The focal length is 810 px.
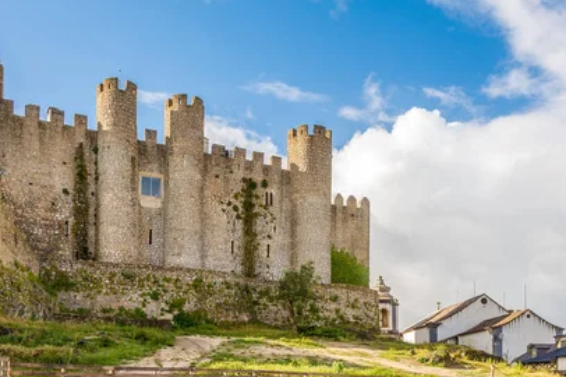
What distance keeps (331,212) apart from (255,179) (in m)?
6.53

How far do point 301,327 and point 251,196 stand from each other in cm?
882

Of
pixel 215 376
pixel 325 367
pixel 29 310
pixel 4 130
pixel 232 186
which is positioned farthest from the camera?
pixel 232 186

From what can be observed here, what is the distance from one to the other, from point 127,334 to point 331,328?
49.5 ft

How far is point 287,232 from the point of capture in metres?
50.3

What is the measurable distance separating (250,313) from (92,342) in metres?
15.9

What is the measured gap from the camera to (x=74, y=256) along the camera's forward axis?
42174mm

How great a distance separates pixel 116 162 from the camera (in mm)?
43304

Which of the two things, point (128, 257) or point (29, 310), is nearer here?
point (29, 310)

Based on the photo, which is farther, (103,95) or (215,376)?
(103,95)

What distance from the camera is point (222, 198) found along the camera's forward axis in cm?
4809

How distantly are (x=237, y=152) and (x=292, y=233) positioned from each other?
6.08 meters

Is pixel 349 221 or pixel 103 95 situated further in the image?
pixel 349 221

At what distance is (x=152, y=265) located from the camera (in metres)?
42.1

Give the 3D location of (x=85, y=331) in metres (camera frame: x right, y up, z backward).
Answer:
(-7.98, -5.78, -32.67)

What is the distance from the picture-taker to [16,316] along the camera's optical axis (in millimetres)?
32214

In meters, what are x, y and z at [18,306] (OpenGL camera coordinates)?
(-10.74, -4.79, -32.84)

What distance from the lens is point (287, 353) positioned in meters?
33.9

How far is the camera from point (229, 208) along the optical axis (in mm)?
48300

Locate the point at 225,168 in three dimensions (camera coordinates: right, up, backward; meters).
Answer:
(-3.47, 1.21, -48.58)

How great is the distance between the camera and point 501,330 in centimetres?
5416

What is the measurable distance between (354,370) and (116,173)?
69.3ft

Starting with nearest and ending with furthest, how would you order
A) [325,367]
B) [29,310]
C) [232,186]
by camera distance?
[325,367], [29,310], [232,186]
